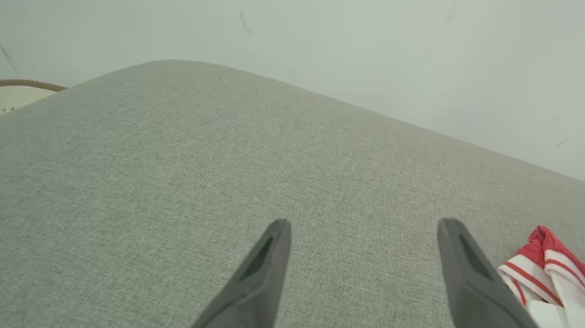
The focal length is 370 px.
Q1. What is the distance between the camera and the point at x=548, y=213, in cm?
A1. approximately 29.7 centimeters

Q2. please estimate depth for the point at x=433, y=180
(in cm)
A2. approximately 31.0 centimeters

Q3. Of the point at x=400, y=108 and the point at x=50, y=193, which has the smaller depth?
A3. the point at x=50, y=193

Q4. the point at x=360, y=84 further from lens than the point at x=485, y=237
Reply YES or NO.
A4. YES

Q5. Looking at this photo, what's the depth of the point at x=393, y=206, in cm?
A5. approximately 26.4 centimeters

